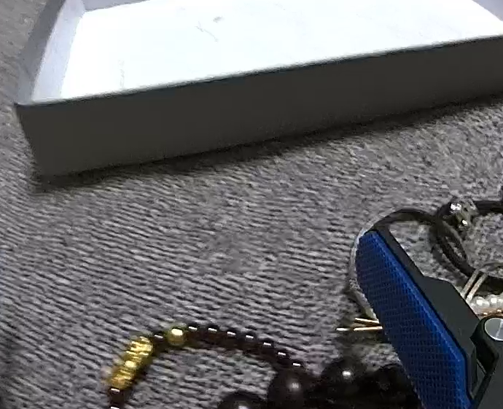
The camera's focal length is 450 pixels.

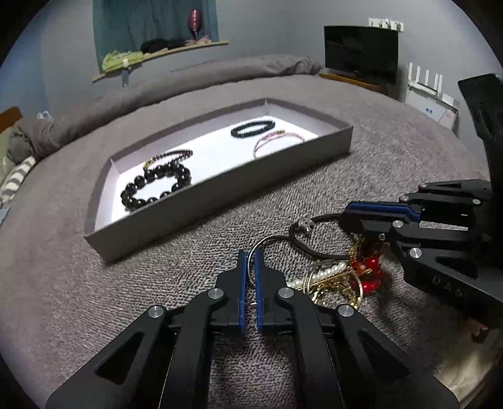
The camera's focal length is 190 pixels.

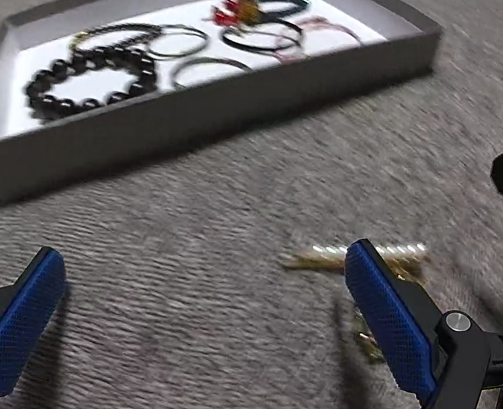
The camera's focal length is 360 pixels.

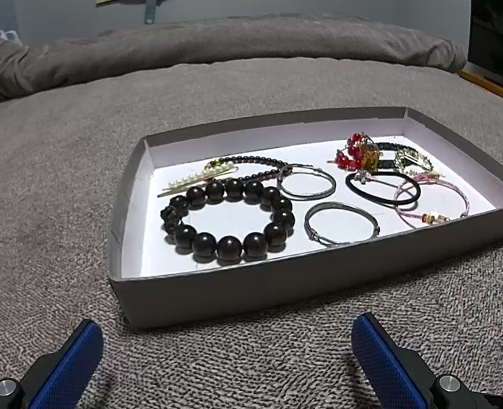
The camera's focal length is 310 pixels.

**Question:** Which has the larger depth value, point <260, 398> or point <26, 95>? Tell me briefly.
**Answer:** Point <26, 95> sits farther back.

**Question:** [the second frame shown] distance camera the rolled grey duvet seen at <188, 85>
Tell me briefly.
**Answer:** 669 millimetres.

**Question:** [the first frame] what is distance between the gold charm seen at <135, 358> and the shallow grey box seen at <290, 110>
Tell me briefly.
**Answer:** About 107 millimetres, straight-line.

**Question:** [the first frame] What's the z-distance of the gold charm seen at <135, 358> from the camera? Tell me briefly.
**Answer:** Its depth is about 125 millimetres.

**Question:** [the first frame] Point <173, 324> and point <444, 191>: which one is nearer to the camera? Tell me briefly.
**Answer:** Point <173, 324> is nearer.

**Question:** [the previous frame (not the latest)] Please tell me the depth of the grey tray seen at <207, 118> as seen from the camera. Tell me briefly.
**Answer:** 166 millimetres or so.

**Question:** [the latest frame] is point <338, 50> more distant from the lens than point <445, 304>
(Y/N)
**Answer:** Y

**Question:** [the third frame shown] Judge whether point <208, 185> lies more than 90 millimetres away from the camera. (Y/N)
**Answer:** Y

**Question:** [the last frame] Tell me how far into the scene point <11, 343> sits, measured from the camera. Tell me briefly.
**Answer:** About 119 millimetres.

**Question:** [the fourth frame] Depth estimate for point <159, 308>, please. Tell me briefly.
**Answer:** Roughly 131 millimetres.

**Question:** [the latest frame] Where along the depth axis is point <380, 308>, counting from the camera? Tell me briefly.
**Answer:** About 140 millimetres.

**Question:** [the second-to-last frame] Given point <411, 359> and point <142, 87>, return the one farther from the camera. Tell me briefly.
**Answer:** Point <142, 87> sits farther back.

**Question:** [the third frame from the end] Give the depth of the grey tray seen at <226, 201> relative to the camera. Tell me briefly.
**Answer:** The depth is 160 millimetres.

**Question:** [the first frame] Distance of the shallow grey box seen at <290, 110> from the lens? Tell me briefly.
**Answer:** The shallow grey box seen at <290, 110> sits about 173 millimetres away.

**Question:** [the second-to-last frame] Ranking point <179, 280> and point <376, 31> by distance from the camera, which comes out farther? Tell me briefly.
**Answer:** point <376, 31>

